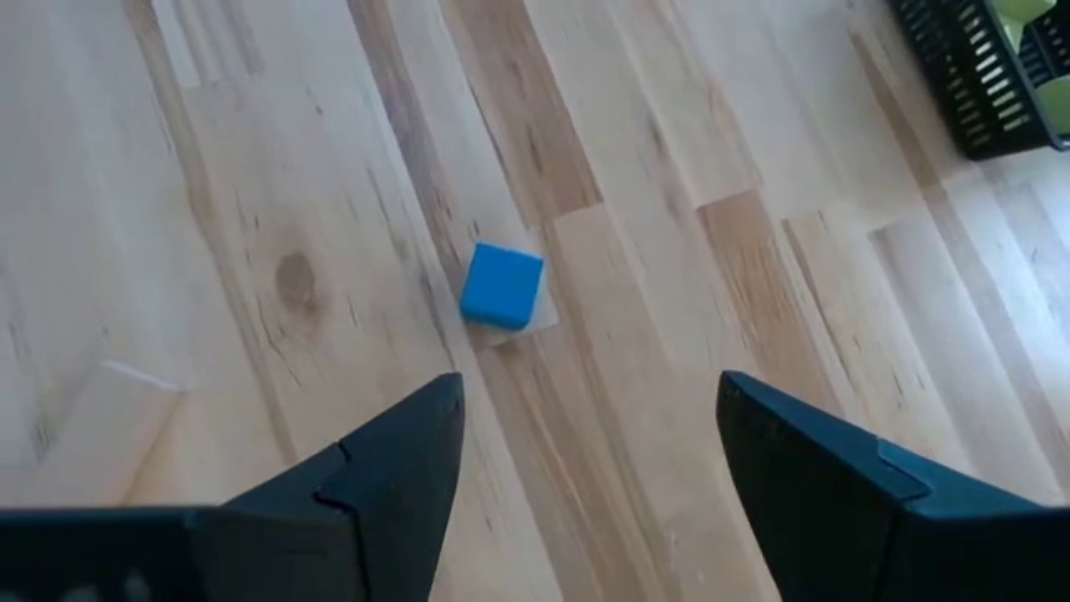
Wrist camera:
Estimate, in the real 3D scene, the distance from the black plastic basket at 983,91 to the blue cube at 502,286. About 27.8 centimeters apart.
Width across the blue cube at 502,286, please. About 3.0 centimeters across.
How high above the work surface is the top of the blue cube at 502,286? It reaches 3.0 centimeters.
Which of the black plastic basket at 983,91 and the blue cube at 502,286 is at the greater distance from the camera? The farther one is the black plastic basket.
